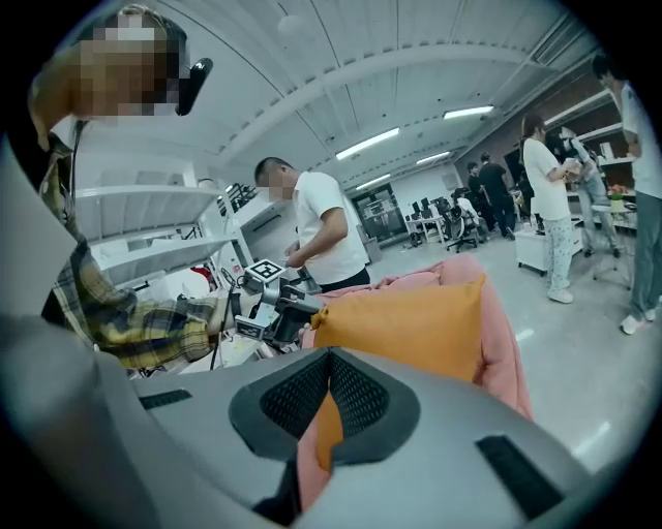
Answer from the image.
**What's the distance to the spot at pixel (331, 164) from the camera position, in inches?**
134.9

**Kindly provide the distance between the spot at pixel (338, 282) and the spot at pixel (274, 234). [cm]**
442.9

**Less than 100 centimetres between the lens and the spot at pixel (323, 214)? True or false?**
true

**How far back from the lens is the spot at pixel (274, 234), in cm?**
467.2

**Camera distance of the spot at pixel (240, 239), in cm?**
119.5

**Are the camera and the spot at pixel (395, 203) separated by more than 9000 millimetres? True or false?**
false

